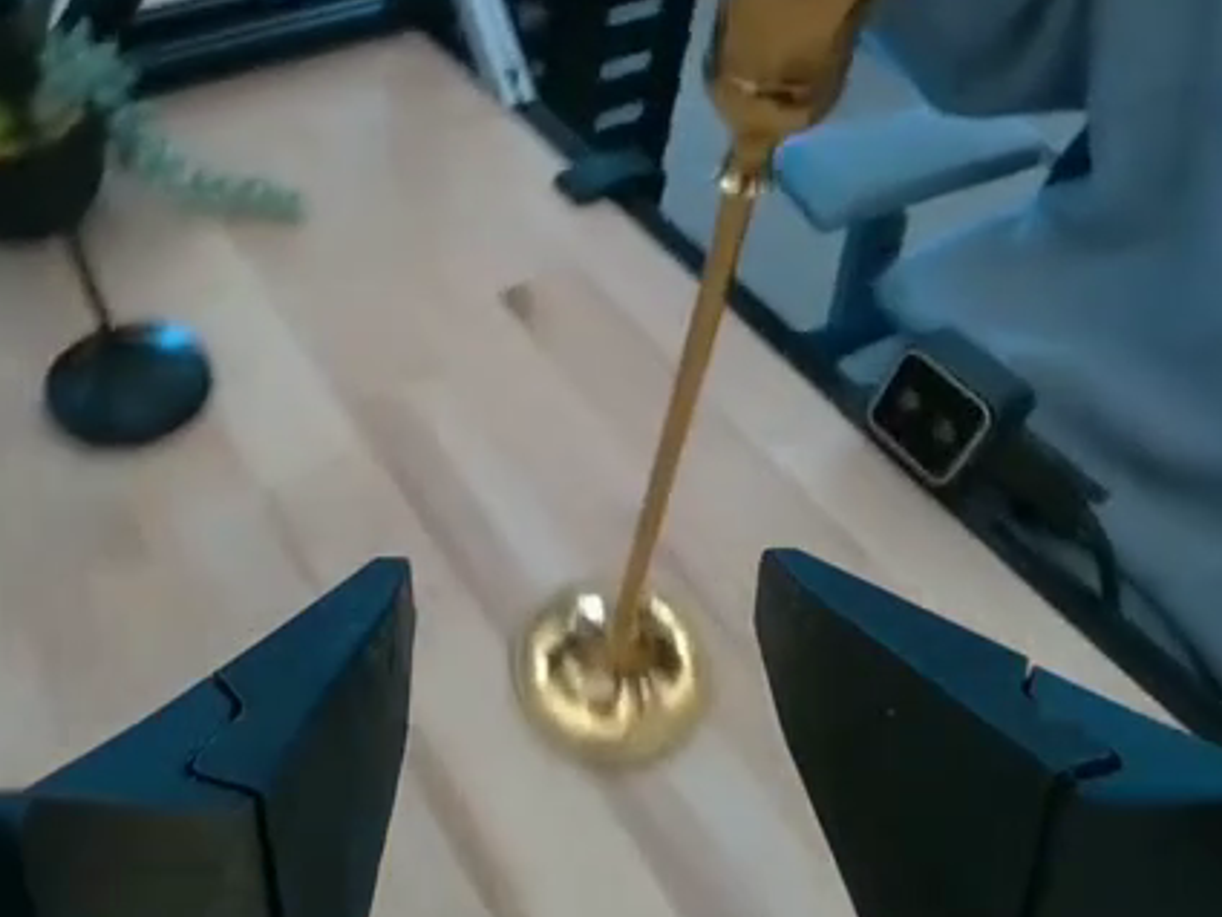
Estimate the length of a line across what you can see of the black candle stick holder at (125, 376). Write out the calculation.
Actual size: about 5.6 cm
Edges: (60, 425), (141, 320)
Size in pixels = sqrt((141 - 60)^2 + (425 - 320)^2) = 133 px
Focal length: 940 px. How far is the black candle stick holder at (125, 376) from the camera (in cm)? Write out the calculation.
Distance = focal length * actual size / size in pixels = 940 * 5.6 / 133 = 39.6 cm
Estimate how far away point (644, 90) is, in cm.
75.8
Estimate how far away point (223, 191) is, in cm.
48.3
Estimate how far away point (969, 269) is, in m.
0.695
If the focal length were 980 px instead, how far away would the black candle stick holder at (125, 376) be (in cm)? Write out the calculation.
Distance = focal length * actual size / size in pixels = 980 * 5.6 / 133 = 41.3 cm
